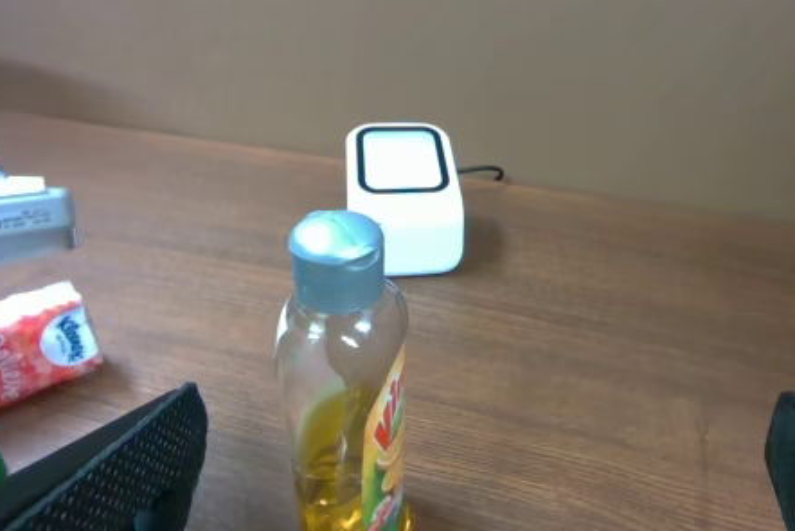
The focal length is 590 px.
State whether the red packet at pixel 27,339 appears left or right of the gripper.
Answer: I'm going with left.
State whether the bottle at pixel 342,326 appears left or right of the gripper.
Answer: I'm going with left.
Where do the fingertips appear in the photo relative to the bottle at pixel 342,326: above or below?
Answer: In the photo, the fingertips are below the bottle at pixel 342,326.
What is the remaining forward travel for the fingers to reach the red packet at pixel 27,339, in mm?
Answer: Close to 180 mm.
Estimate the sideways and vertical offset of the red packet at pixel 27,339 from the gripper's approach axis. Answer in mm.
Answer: It's 249 mm left and 124 mm down in the gripper's frame.
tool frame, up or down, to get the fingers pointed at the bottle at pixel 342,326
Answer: In the tool frame, pointing straight at the bottle at pixel 342,326 requires the gripper to move down.
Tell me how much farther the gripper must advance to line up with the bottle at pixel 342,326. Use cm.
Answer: Approx. 8.8 cm.
